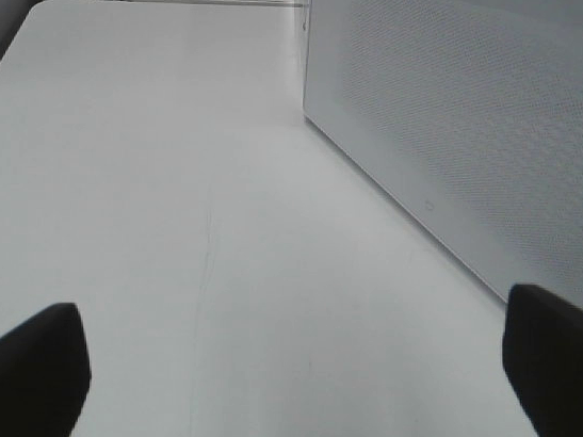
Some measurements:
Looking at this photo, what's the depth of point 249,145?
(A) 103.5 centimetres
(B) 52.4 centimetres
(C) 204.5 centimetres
(B) 52.4 centimetres
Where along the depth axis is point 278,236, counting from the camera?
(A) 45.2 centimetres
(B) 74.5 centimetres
(A) 45.2 centimetres
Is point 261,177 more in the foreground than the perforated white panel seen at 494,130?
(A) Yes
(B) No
(B) No
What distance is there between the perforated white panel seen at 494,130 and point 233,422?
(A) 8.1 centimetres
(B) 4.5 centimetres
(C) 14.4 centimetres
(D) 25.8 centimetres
(D) 25.8 centimetres
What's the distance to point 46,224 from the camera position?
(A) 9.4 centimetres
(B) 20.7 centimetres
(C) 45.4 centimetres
(C) 45.4 centimetres
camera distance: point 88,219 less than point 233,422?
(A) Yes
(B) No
(B) No
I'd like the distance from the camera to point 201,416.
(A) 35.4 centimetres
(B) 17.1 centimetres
(A) 35.4 centimetres
